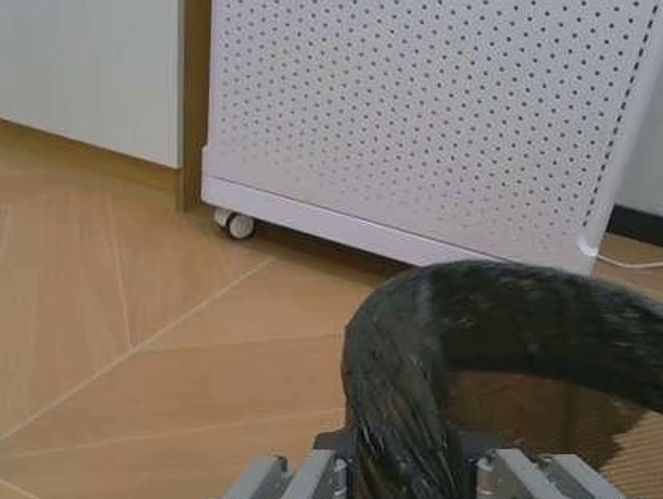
Operator: What's the camera's distance to the spot at column 58, row 149?
1. 77.3 inches
2. 139.0 inches
3. 250.0 inches
4. 42.9 inches
Robot: 4
Operator: What's the camera's distance to the spot at column 404, row 138?
1. 54.4 inches
2. 30.3 inches
Robot: 2
Operator: What's the camera's distance to the spot at column 392, row 235?
1. 32.1 inches
2. 22.1 inches
Robot: 1
Operator: What's the camera's distance to the spot at column 111, row 243?
1. 68.1 inches
2. 34.9 inches
3. 133.0 inches
Robot: 2
Operator: What's the camera's distance to the spot at column 419, row 199?
1. 59.0 inches
2. 31.0 inches
Robot: 2
Operator: What's the camera's distance to the spot at column 304, row 136?
1. 18.8 inches
2. 32.4 inches
3. 10.9 inches
4. 55.8 inches
Robot: 2
Operator: The spot at column 317, row 184 is how far from the camera?
1. 20.6 inches
2. 33.0 inches
Robot: 2
